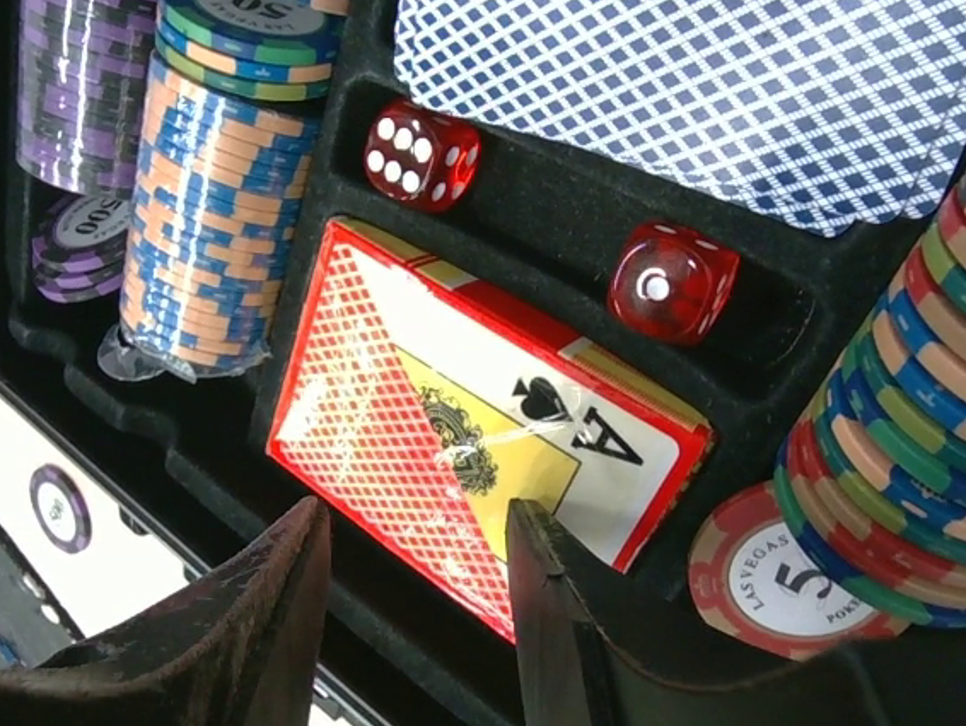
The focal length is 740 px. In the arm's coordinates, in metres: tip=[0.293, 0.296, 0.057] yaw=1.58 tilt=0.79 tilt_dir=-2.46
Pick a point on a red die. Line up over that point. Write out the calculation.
Red die: pixel (422, 147)
Spot straight below the gripper: (454, 491)
Offset right in the picture: about -0.008 m
Offset up in the picture: about 0.070 m
Picture right, in the arm's axes = (cos(yaw), sin(yaw)) = (cos(1.58), sin(1.58)) = (-0.009, 1.000)
Picture up, in the arm's axes = (-sin(yaw), cos(yaw)) = (-1.000, -0.009)
Move = offset right * picture right + offset up * picture up = -0.008 * (-0.009, 1.000) + 0.070 * (-1.000, -0.009) = (-0.070, -0.009) m
Target = tip + move = (0.293, 0.296) + (-0.070, -0.009) = (0.223, 0.287) m
Length of the move = sqrt((-0.070)^2 + (-0.009)^2) = 0.071 m
Already lined up (within 0.02 m)? 0.071 >= 0.02, so no
